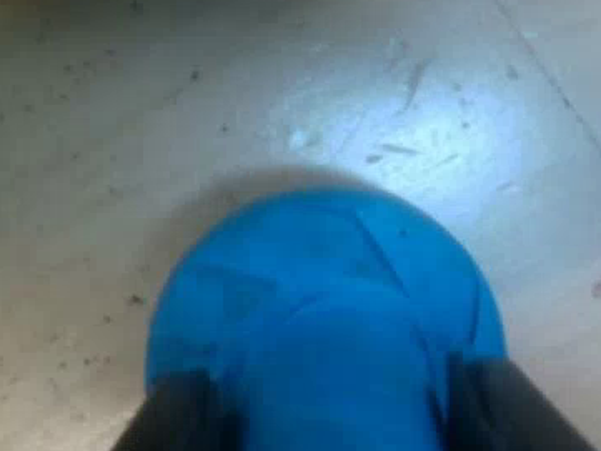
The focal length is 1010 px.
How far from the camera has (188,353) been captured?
0.130 m

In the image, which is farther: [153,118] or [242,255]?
[153,118]

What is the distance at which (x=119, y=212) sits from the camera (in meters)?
0.153

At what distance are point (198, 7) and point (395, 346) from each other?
64 mm

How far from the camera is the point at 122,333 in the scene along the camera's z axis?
0.156 m

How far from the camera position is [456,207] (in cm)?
15.9

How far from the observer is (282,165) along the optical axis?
15.5 centimetres

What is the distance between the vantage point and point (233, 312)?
128 millimetres

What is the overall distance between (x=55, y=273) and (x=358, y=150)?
0.050 meters

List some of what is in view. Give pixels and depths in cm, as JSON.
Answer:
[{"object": "wooden table", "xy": [543, 42], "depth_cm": 15.7}, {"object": "blue tamper", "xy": [318, 358], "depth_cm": 11.0}]

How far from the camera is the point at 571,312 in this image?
6.45 inches

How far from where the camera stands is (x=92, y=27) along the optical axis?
14.9 centimetres

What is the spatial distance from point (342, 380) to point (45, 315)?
6.6 centimetres

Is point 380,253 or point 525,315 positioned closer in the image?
point 380,253

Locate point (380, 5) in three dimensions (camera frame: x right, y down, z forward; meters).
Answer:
(0.012, -0.033, 0.154)

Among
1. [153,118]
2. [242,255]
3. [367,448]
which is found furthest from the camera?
[153,118]

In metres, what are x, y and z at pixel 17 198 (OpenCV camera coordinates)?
(-0.042, -0.004, 0.151)
